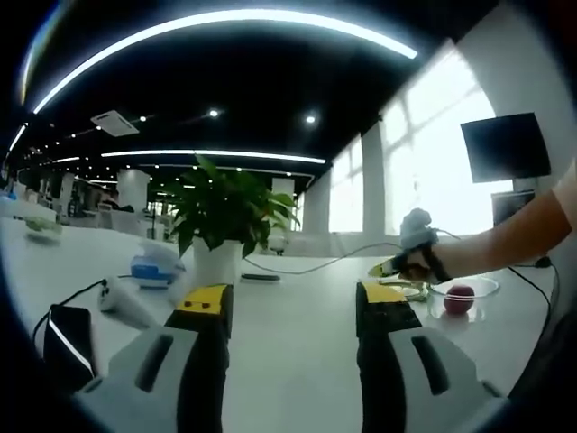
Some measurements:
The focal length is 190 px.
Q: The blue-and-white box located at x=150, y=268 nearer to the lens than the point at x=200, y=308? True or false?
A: False
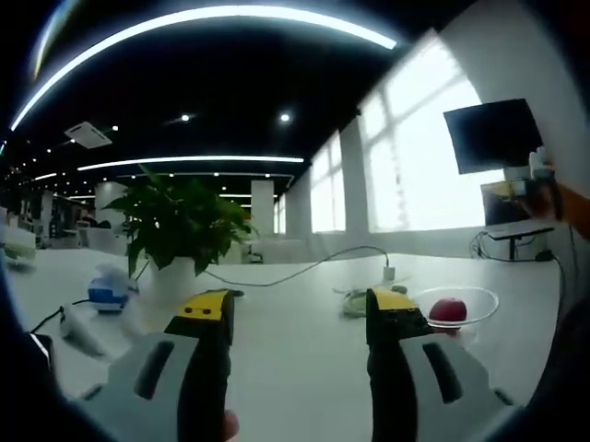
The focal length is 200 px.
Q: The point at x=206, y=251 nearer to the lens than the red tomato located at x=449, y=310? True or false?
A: False
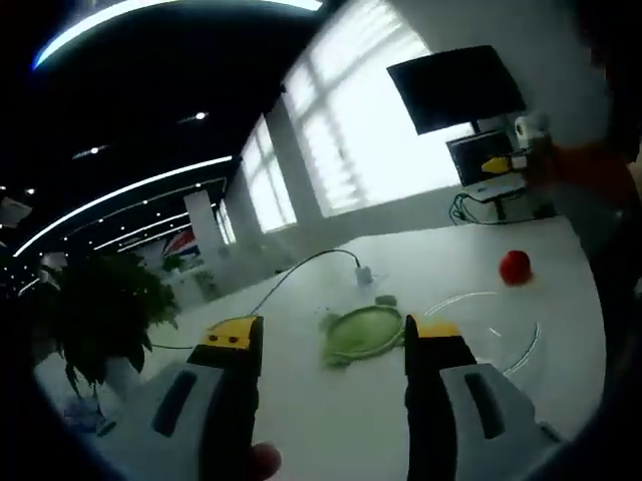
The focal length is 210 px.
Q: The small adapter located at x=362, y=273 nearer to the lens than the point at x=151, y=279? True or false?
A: False
